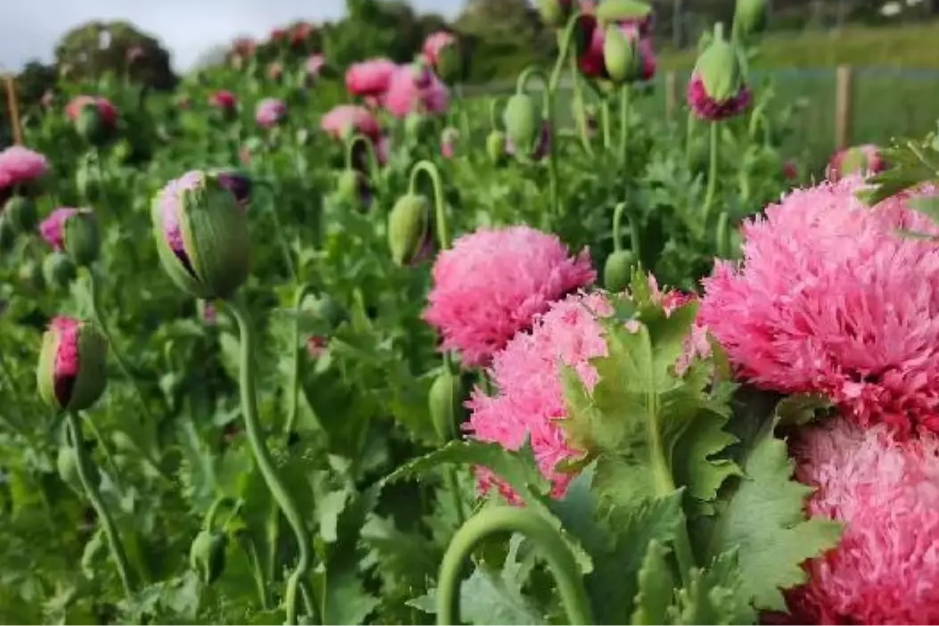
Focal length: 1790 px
Measured in 3D, the distance from the magenta flower seen at column 544, row 389 to the fringed flower head seen at column 498, row 287 is 0.242 meters.
The range from the camera to the surface at column 753, row 505 is 0.505 meters.
Judging by eye, the magenta flower seen at column 544, row 389 is 0.550 meters from the camera.
Between the fringed flower head seen at column 498, row 287 and the surface at column 718, row 486, the more distant from the lens is the fringed flower head seen at column 498, row 287.
The camera is separated from the surface at column 819, row 474 by 0.504 meters.
The estimated distance from the surface at column 819, row 474 to the surface at column 753, row 505 is 0.020 meters.
In camera coordinates, the surface at column 674, row 341 has a depth of 0.513 meters.
The actual distance between the surface at column 674, row 341 and the surface at column 718, row 486 is close to 0.043 meters.
